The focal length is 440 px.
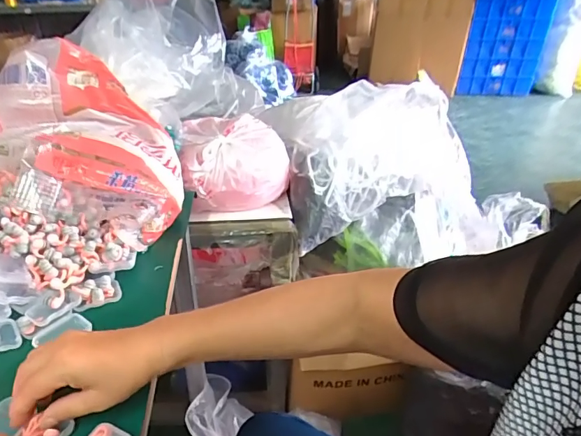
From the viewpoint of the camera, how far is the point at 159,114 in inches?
33.41

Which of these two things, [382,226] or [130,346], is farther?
[382,226]

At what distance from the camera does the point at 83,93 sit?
25.02 inches

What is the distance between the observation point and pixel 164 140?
671 mm

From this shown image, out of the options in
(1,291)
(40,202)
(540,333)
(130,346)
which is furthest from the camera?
(40,202)

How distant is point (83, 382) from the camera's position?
1.043 ft

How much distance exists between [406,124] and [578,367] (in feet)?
2.896

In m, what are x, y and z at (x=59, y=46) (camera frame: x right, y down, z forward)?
(-0.332, -0.245, 0.612)

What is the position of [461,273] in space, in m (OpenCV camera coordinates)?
(0.128, 0.043, 0.343)

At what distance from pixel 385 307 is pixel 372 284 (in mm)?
24

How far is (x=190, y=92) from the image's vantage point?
39.15 inches

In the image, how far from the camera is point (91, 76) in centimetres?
64.4

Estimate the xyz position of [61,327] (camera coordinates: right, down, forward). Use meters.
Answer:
(-0.245, 0.117, 0.437)

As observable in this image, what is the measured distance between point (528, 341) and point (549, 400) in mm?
35

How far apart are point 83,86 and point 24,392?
48.1 centimetres

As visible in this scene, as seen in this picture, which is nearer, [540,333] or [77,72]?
[540,333]

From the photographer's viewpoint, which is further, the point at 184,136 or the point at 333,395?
the point at 333,395

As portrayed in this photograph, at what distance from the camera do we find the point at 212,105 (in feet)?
3.427

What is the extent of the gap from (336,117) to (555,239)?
65.6 centimetres

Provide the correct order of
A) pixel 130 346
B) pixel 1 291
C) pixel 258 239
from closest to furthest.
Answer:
pixel 130 346 → pixel 1 291 → pixel 258 239

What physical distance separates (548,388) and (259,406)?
0.916 m

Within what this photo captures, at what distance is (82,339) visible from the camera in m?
0.334

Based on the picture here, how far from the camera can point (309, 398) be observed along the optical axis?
1102mm
